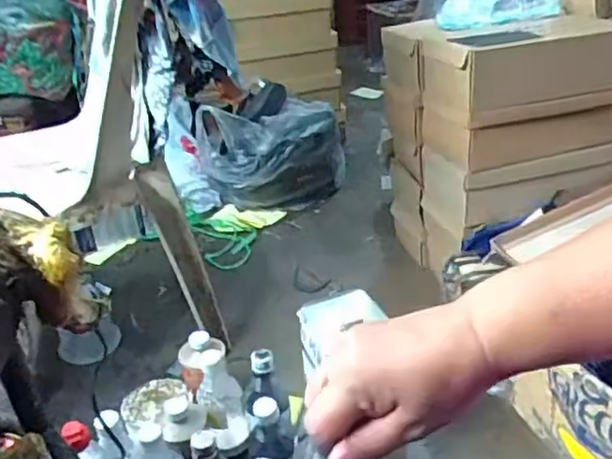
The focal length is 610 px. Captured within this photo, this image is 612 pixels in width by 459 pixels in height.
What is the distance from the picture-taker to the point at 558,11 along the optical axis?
1.197m

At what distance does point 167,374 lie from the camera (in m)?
1.111

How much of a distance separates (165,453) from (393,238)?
768 millimetres

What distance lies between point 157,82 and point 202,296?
0.383 m

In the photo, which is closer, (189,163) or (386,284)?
(386,284)

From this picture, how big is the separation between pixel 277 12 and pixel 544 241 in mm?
1072

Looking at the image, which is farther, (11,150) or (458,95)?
(11,150)

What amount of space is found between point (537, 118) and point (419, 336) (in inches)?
31.59

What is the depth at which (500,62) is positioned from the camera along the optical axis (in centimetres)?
96.5

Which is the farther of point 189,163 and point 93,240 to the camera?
point 189,163

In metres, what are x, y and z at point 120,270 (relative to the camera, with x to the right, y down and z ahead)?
(-0.436, 0.096, 1.440)

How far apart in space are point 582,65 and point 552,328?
2.734ft

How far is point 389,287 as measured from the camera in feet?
4.309

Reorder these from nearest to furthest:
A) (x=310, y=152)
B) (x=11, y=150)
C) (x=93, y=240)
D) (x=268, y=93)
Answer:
(x=11, y=150) → (x=93, y=240) → (x=310, y=152) → (x=268, y=93)

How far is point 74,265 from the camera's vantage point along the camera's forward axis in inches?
18.36

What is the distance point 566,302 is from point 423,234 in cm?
95.3

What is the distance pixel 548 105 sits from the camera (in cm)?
103.6

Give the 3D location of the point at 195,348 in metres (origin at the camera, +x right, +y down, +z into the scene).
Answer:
(-0.172, 0.186, 0.954)

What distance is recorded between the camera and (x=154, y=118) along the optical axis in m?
0.953

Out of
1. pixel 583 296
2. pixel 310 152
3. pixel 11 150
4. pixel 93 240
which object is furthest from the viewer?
pixel 310 152

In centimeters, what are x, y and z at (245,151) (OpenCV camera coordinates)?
(-15.2, -19.5, 152.8)

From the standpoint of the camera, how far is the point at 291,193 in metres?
1.632

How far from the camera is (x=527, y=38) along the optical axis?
1001 mm
